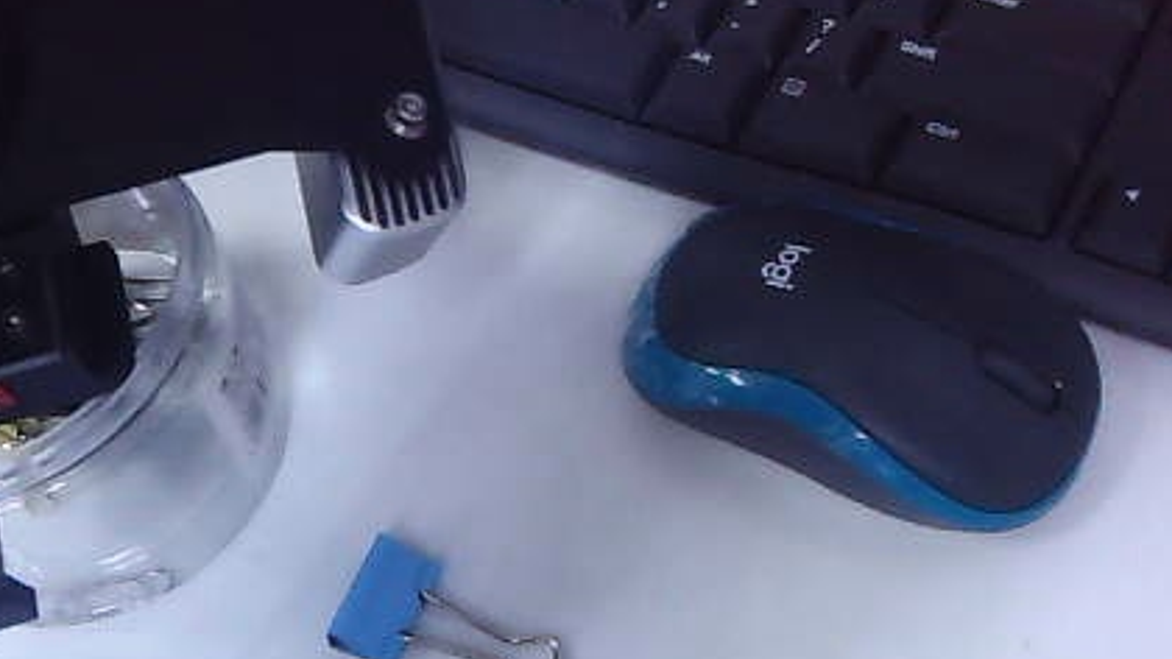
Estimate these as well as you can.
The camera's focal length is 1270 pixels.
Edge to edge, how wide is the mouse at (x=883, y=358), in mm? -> 54 mm
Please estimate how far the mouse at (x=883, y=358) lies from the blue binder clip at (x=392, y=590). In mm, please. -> 111 mm
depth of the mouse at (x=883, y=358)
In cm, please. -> 25.0 cm
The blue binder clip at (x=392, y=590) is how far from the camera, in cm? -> 27.3 cm
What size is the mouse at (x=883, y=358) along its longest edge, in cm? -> 9.3 cm
